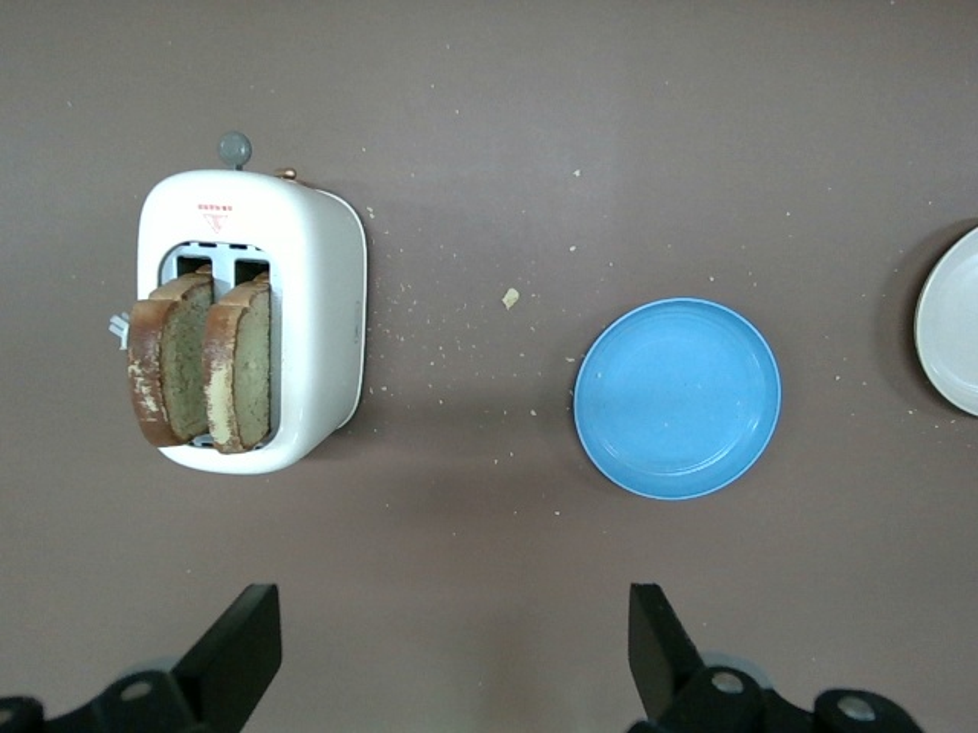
fingertip approach offset of the slice seen at (168, 321) (millimeters): 207
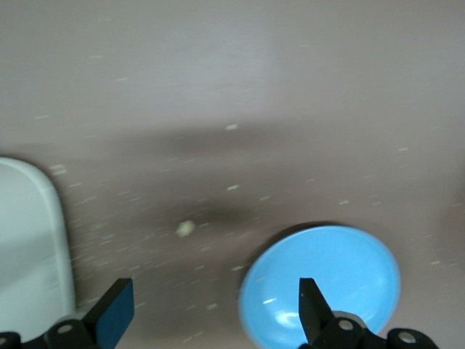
fingertip approach offset of the blue plate seen at (354, 269) (millimeters): 195
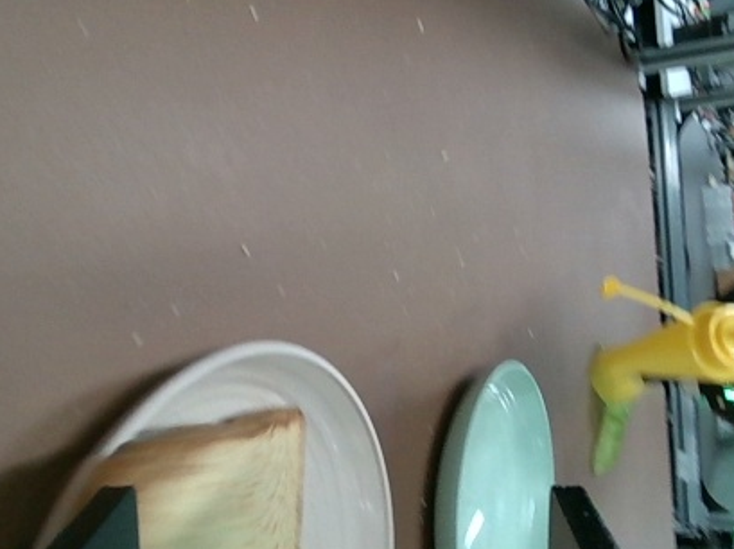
fingertip approach offset of the blue plate seen at (498, 463) (millimeters): 348
